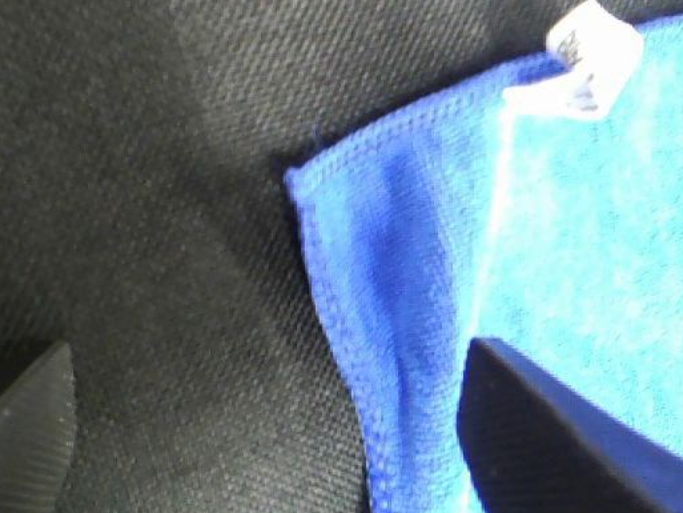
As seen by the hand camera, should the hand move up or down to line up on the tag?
up
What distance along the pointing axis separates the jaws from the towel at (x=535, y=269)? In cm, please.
3.5 cm
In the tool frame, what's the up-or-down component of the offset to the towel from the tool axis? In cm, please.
up by 0.6 cm
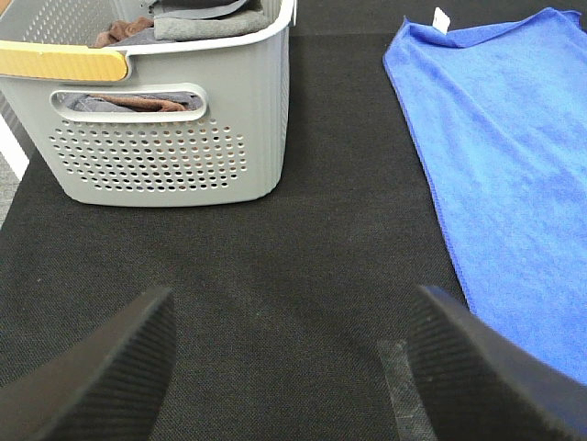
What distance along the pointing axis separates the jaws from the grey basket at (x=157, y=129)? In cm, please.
29.3 cm
